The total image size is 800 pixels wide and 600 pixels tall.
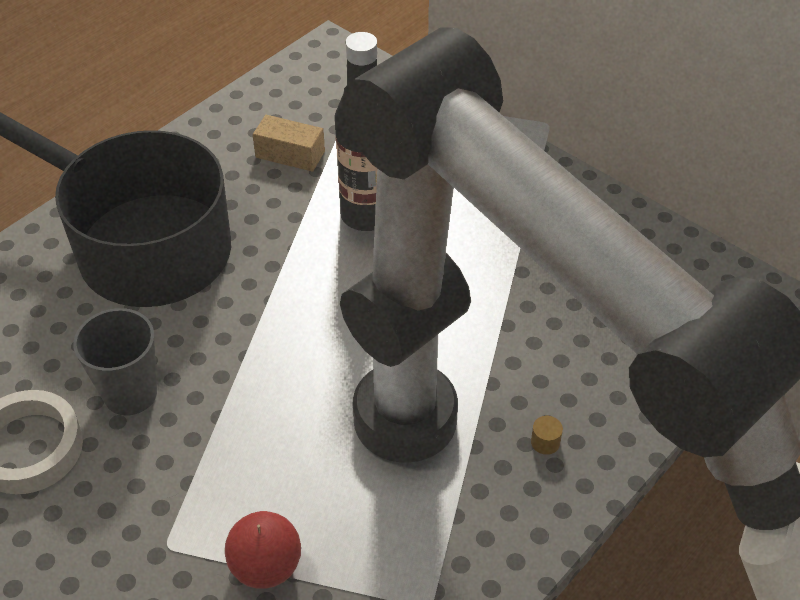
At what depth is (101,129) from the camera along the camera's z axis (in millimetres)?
2334

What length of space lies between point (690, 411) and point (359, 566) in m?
0.428

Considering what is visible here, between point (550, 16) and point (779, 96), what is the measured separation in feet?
1.103

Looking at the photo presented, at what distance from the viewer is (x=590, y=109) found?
160.1 cm

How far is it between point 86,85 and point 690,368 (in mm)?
2021

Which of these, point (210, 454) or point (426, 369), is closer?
point (426, 369)

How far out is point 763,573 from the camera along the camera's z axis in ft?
2.322

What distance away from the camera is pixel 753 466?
68.7 centimetres

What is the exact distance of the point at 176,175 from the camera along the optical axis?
4.180 ft

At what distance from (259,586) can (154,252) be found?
357mm

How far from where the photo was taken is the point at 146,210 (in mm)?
1284

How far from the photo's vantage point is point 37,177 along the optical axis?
2.242 m

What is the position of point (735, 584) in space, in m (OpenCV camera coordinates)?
(0.488, 0.414, 1.679)

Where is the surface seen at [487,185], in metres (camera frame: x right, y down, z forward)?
(0.056, -0.073, 0.735)

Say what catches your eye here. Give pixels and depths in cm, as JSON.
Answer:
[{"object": "cylinder", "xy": [546, 435], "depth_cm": 106.4}, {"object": "cup", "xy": [117, 348], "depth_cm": 111.2}]

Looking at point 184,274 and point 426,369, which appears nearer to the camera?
point 426,369

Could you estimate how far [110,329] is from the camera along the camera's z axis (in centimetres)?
109.4

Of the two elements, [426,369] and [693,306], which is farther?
[426,369]
